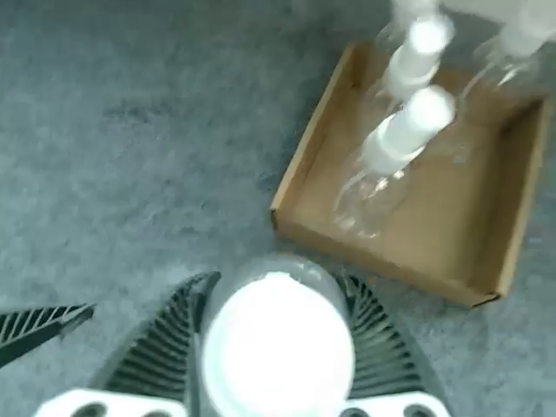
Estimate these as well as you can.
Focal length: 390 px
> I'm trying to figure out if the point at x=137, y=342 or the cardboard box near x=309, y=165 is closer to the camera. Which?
point at x=137, y=342
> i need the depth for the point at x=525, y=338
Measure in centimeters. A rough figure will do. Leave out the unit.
25
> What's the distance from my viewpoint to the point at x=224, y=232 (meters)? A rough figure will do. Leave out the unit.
0.30
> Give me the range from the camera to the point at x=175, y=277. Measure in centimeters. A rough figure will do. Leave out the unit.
28
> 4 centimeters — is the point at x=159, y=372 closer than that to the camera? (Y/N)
N.
